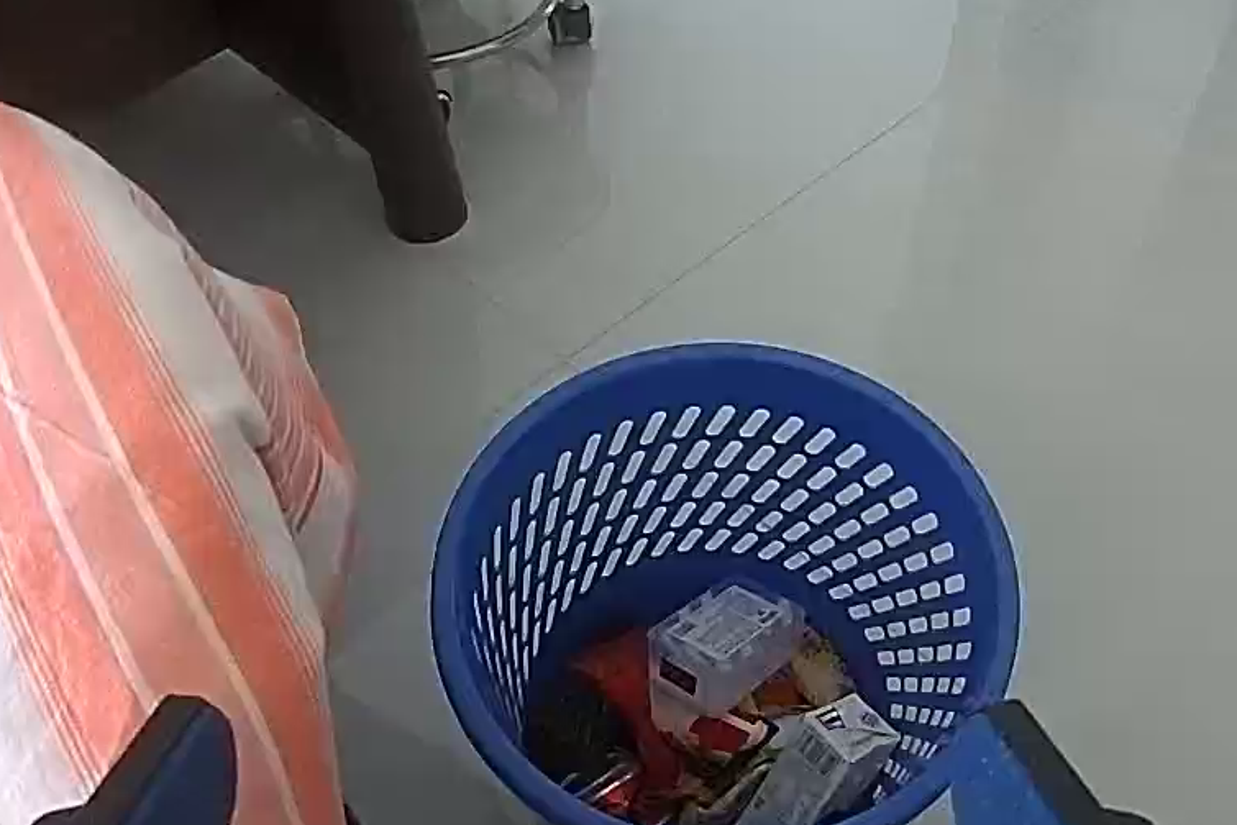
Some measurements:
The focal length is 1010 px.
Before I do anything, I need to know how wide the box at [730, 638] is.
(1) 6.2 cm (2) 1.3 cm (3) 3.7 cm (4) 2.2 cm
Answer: (1)
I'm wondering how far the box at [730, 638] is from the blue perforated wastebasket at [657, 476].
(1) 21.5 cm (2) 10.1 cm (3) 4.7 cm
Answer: (2)
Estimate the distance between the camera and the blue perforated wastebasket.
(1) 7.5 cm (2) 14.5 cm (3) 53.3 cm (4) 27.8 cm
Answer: (3)
